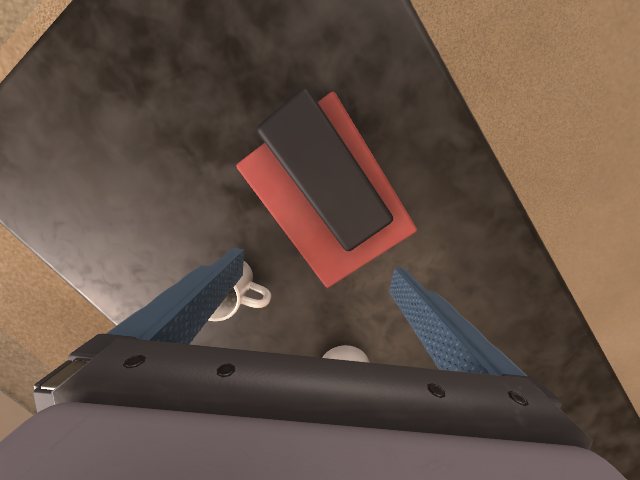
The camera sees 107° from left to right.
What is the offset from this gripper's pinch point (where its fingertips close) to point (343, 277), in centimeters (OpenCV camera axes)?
(3.7, 2.9, 15.2)

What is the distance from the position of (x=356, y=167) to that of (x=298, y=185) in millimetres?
76

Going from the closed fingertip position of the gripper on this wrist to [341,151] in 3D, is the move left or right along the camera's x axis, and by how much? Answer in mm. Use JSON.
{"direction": "right", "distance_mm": 28}

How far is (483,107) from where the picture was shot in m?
0.703

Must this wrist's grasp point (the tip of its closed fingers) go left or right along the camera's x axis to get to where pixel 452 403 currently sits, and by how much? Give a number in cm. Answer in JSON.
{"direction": "right", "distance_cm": 3.7}

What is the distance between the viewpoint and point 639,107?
2.315 feet

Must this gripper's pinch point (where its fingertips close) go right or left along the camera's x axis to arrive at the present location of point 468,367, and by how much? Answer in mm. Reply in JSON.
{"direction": "right", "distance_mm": 66}

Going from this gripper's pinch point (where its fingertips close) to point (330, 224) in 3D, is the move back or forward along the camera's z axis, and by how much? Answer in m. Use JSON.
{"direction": "forward", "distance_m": 0.109}

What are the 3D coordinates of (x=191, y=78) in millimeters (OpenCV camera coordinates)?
(-169, -212, 313)

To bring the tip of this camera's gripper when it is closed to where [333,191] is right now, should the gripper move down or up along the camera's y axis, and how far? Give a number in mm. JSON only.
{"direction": "up", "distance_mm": 89}

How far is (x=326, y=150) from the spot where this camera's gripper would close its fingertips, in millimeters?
162

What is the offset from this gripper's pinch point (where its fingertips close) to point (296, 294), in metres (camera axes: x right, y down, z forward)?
(-0.037, 0.062, 0.185)

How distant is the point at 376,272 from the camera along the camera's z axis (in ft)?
1.256

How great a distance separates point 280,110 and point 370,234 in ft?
0.620

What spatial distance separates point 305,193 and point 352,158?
0.073m

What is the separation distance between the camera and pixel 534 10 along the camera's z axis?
0.644m

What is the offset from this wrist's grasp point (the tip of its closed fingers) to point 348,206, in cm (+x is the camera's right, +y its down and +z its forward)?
(3.8, -7.1, 10.3)

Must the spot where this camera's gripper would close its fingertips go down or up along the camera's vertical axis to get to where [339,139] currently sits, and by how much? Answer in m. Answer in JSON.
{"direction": "up", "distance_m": 0.150}

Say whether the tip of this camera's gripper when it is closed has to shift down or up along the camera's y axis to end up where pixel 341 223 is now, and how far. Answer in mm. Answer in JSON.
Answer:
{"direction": "up", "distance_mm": 49}

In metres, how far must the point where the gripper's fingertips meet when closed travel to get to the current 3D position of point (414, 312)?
0.083
